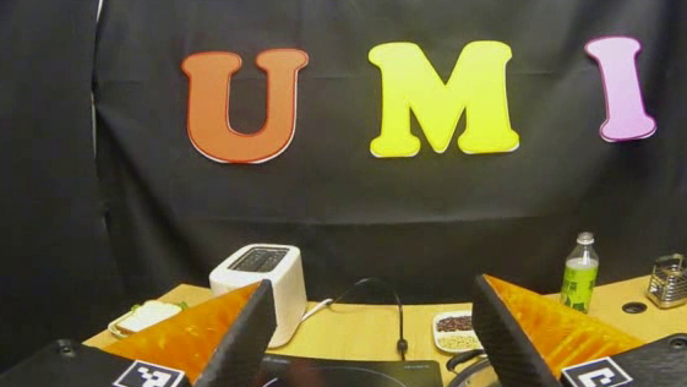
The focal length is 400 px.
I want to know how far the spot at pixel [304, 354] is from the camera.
about 59.1 centimeters

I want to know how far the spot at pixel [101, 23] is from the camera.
about 81.3 centimeters

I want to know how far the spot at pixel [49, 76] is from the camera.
about 69.1 centimeters

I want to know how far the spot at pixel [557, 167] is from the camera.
about 78.2 centimeters

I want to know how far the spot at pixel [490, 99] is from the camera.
about 78.6 centimeters

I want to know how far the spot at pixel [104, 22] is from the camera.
about 81.5 centimeters

